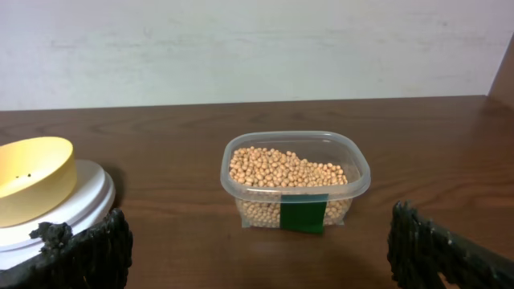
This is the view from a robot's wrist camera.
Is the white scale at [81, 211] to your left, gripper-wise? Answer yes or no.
yes
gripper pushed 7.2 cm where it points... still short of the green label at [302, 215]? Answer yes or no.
yes
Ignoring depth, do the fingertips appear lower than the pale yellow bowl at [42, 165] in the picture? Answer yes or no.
Yes.
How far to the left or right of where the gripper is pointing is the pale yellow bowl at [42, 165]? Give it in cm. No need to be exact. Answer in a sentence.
The horizontal offset in the image from the tool tip to the pale yellow bowl at [42, 165] is 27 cm to the left.
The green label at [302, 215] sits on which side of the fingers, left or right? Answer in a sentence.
In this image, the green label at [302, 215] sits on the gripper's right.
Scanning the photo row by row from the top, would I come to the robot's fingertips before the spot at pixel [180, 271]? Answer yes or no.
Yes.
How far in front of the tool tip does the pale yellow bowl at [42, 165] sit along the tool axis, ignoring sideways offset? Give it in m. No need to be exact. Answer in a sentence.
Looking down the gripper's axis, the fingertips are behind the pale yellow bowl at [42, 165] by 0.21 m.
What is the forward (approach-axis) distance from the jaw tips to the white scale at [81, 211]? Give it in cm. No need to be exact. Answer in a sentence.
The gripper's remaining advance to be level with the white scale at [81, 211] is 15 cm.
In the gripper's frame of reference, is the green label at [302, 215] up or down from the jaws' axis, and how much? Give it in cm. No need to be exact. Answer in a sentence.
The up/down offset of the green label at [302, 215] from the tool axis, in the gripper frame, is 11 cm down.
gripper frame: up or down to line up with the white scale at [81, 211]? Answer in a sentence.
For pointing at the white scale at [81, 211], the required vertical shift in the tool frame is down.
